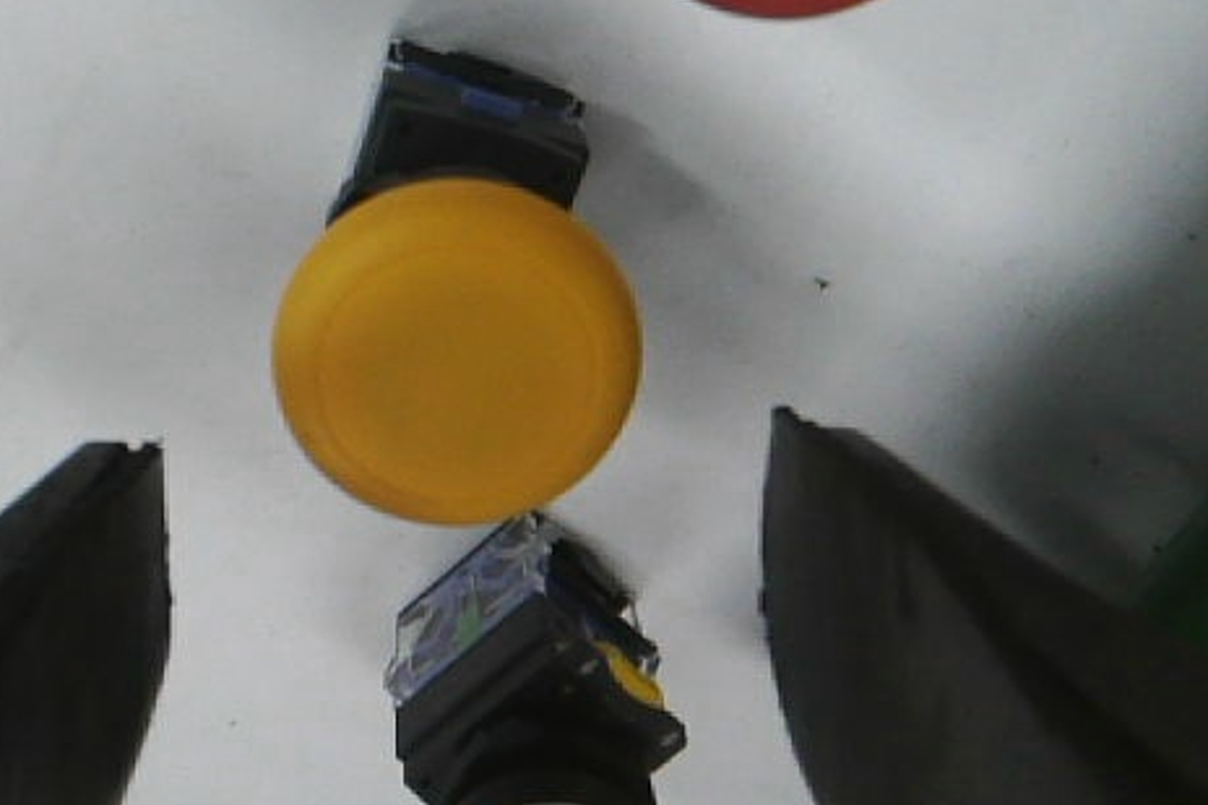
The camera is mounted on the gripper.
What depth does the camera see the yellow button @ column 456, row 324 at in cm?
13 cm
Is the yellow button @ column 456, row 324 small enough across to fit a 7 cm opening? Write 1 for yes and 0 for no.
1
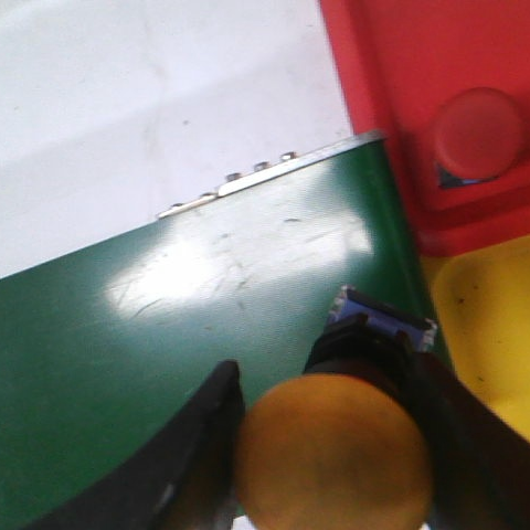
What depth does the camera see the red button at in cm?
22 cm
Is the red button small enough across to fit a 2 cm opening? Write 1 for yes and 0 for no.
0
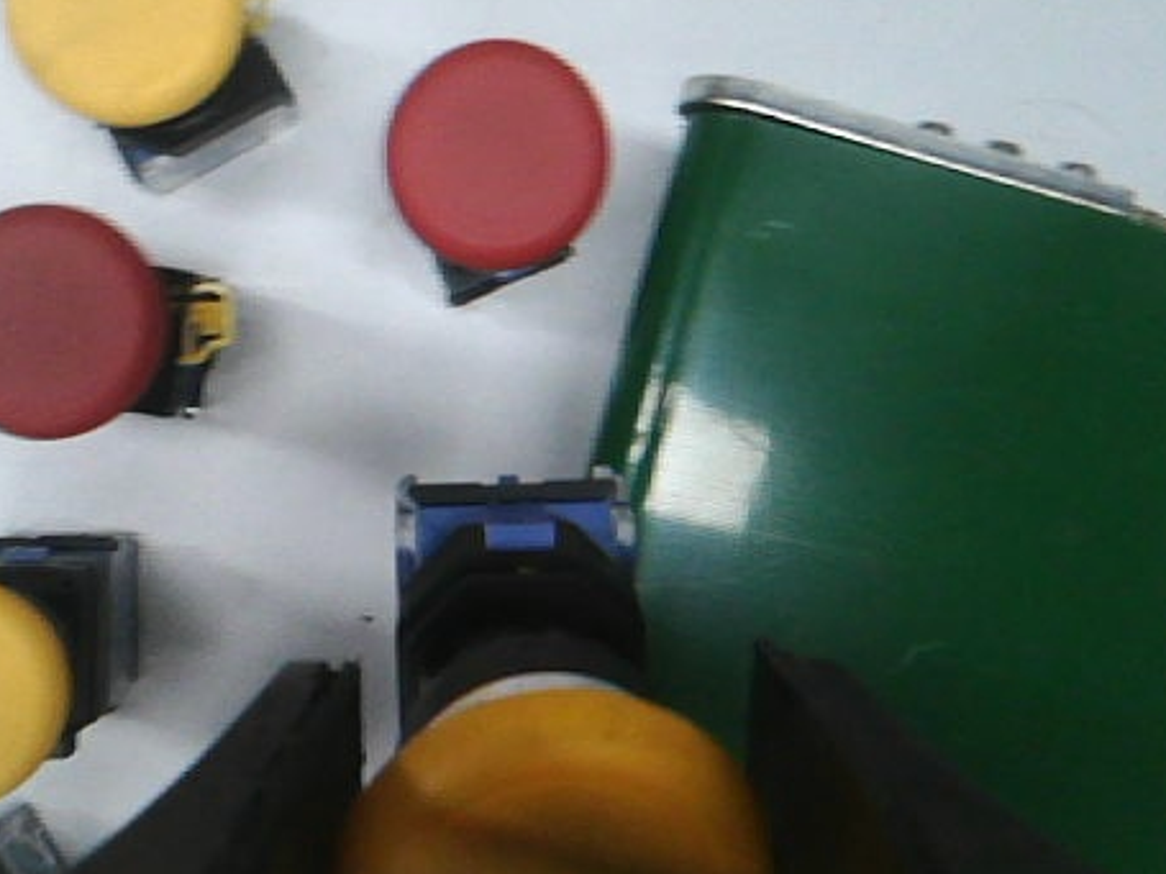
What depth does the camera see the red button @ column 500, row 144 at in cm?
21 cm
